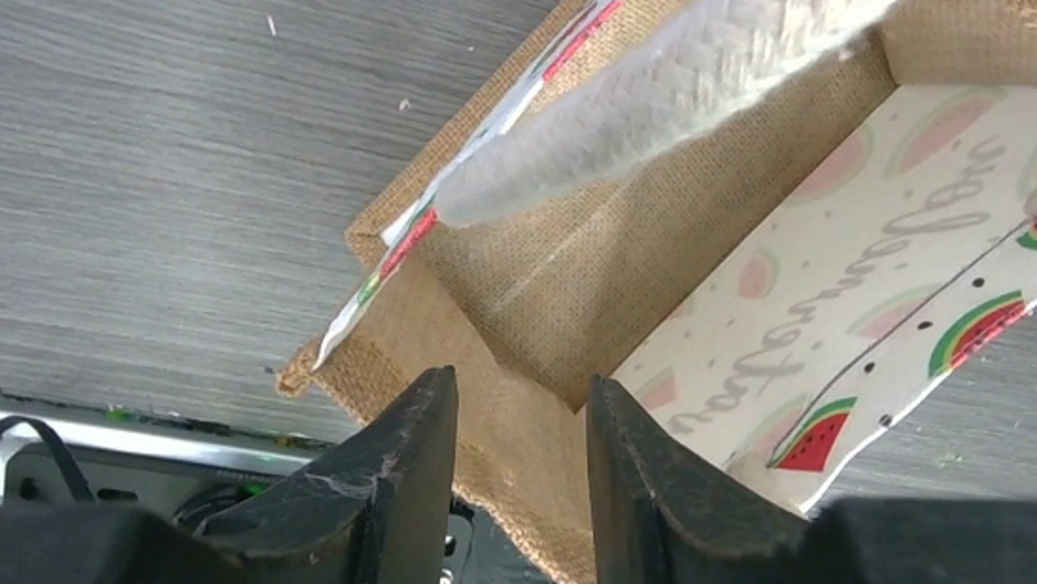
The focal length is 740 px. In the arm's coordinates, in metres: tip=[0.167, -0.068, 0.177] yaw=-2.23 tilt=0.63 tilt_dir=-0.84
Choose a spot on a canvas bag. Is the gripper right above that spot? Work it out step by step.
Canvas bag: at (535, 301)
Going straight down, the gripper lands at: (467, 240)
Offset right in the image: about 0.029 m
Offset up in the image: about -0.028 m
Image right, in the arm's axes = (cos(yaw), sin(yaw)) = (cos(-2.23), sin(-2.23)) = (-0.612, -0.790)
Image up, in the arm's axes = (-sin(yaw), cos(yaw)) = (0.790, -0.612)
Move = offset right * image right + offset up * image up = 0.029 * (-0.612, -0.790) + (-0.028) * (0.790, -0.612) = (-0.040, -0.006) m
Goal = tip + move = (0.167, -0.068) + (-0.040, -0.006) = (0.127, -0.074) m
Distance to move = sqrt((-0.040)^2 + (-0.006)^2) = 0.040 m
Lined up (within 0.02 m)? 0.040 >= 0.02, so no
